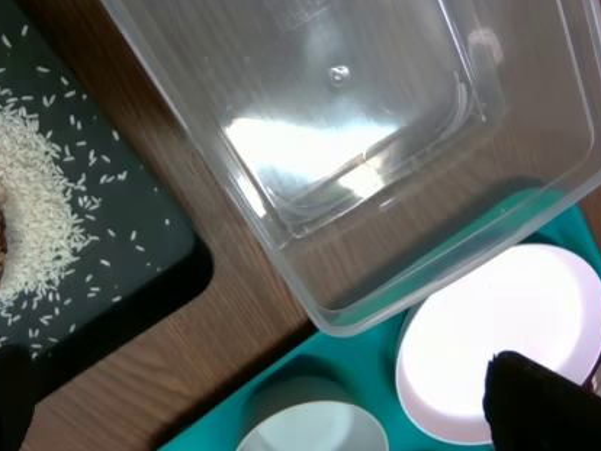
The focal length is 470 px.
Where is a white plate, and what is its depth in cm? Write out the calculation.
Position in the image: (524, 305)
Endpoints: (402, 406), (599, 280)
Span in the image = √((599 - 402)² + (406 - 280)²) = 234 px
Physical span ≈ 18.7 cm
Distance = focal length × physical span / span in the image = 470 × 18.7 / 234 = 37.6 cm
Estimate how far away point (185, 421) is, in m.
0.371
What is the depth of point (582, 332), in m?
0.397
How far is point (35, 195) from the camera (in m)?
0.287
